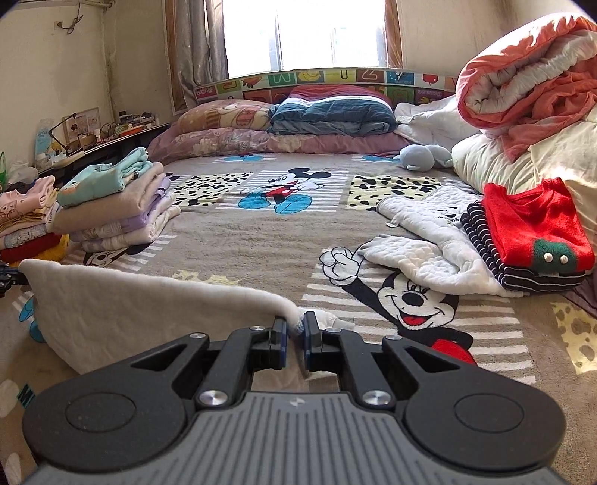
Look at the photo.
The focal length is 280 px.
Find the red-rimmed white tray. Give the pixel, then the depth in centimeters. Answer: No red-rimmed white tray in view.
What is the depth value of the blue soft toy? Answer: 79 centimetres.
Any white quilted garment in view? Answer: Yes.
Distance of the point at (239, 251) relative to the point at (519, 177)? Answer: 59 centimetres.
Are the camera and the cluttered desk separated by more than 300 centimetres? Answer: No.
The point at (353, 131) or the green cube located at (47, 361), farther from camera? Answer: Not in frame.
